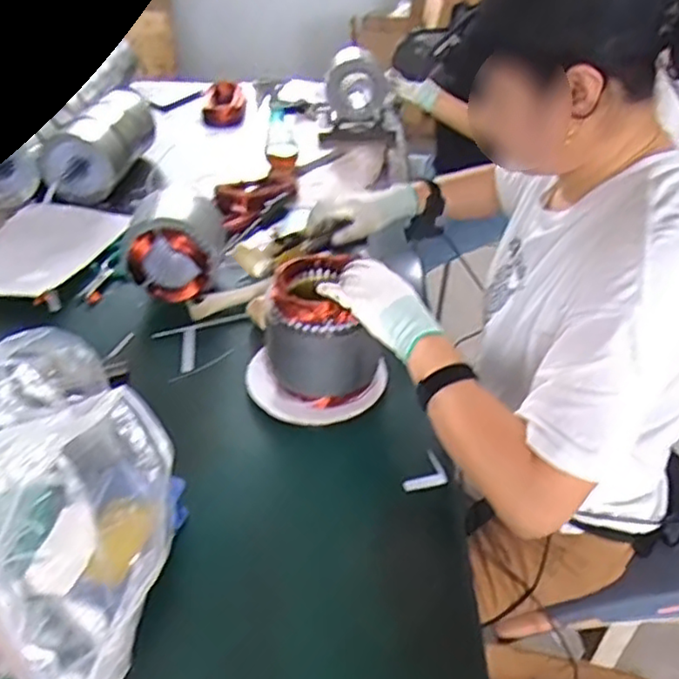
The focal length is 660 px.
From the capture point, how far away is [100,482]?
65.8 centimetres

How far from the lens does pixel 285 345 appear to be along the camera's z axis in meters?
0.878

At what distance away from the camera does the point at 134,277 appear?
43.33 inches

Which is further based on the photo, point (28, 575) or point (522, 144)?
point (522, 144)

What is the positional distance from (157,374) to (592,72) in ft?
2.325

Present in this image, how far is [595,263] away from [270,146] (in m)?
1.103

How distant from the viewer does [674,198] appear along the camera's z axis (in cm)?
69.8

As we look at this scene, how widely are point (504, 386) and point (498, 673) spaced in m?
0.480

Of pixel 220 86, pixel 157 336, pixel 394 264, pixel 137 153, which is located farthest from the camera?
pixel 220 86

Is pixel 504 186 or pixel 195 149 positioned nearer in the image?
pixel 504 186

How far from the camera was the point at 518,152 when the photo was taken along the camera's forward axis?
0.782 meters

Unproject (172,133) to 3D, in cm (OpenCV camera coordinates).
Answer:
(-46.2, -57.1, 183.8)

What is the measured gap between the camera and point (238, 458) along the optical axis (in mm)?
859

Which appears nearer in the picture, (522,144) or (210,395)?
(522,144)

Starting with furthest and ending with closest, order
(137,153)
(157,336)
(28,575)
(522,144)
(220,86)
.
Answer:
1. (220,86)
2. (137,153)
3. (157,336)
4. (522,144)
5. (28,575)

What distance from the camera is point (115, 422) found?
1.979ft

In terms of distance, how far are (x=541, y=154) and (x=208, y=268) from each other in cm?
58.0

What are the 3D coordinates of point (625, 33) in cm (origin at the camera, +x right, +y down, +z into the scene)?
(28.5, -30.5, 66.2)

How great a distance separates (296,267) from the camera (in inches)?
36.08

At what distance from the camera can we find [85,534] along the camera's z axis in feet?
2.129

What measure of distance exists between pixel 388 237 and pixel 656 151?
551 millimetres

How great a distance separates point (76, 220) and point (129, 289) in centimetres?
32.8

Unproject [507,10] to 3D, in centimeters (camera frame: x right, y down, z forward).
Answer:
(16.7, -32.7, 66.0)
